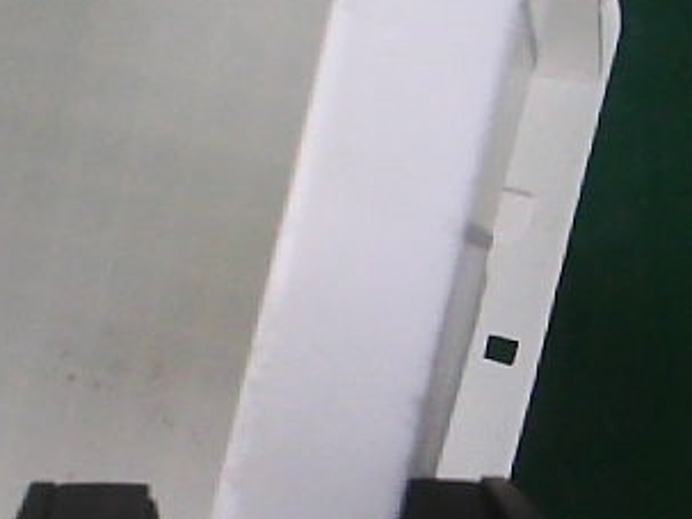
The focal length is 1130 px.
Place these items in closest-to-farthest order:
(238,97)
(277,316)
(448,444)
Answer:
1. (277,316)
2. (448,444)
3. (238,97)

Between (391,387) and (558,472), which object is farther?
(558,472)

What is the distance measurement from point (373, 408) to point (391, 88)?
0.088ft

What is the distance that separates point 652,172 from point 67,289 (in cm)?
18.1

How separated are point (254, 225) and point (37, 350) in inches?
3.13

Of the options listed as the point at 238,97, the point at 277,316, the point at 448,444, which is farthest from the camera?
the point at 238,97

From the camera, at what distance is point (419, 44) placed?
9.5 centimetres

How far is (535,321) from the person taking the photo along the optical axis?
26.0cm

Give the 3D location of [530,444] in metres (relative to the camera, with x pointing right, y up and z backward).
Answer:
(0.055, -0.056, -0.345)

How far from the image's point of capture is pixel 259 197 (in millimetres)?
336

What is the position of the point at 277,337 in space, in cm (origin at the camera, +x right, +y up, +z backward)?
(-0.6, -0.7, -9.4)

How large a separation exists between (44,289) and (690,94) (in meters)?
0.206

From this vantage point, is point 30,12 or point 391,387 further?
point 30,12

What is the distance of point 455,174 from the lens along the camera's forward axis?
0.312 ft

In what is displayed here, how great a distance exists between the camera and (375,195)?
9.5 centimetres

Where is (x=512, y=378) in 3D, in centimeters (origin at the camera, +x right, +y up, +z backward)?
(3.8, -2.7, -26.2)

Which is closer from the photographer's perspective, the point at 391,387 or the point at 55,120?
the point at 391,387

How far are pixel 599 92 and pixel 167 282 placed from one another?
13.6 centimetres

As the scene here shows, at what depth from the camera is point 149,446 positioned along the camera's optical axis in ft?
1.112

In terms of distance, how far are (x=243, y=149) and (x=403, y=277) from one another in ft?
0.808

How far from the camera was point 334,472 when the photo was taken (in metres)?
0.095

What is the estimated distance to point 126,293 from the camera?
0.342 meters

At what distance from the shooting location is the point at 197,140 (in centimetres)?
33.8
